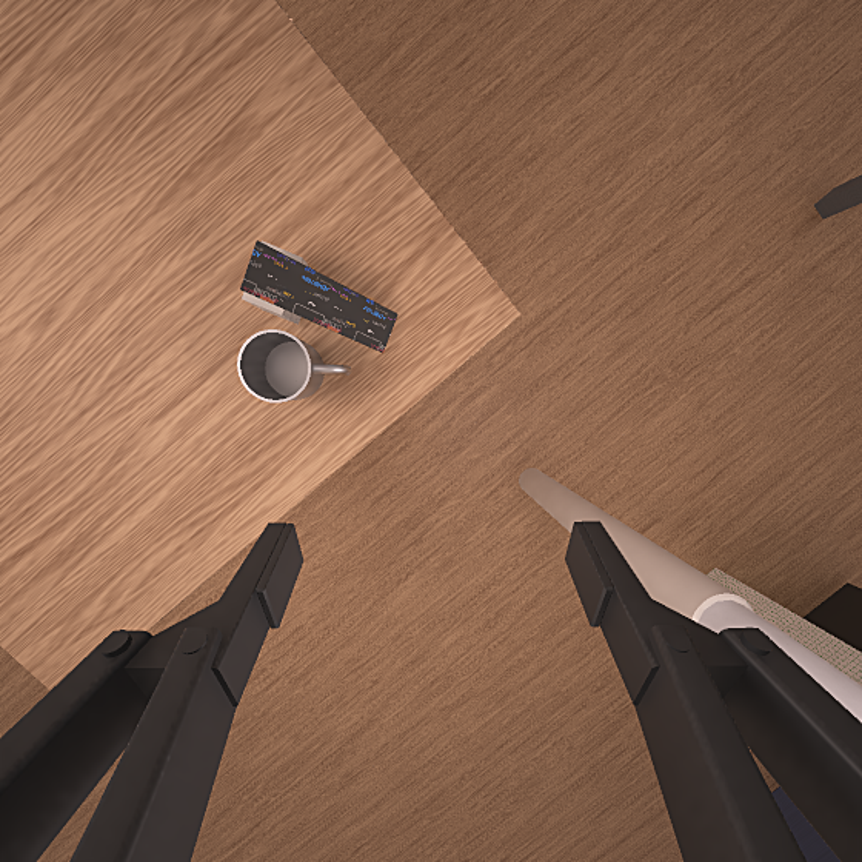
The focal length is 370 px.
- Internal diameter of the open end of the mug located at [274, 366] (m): 0.070 m
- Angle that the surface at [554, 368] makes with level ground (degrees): 0°
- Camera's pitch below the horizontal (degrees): 84°
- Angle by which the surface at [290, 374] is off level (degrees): 0°
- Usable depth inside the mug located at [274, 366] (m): 0.060 m
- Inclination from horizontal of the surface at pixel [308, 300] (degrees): 28°
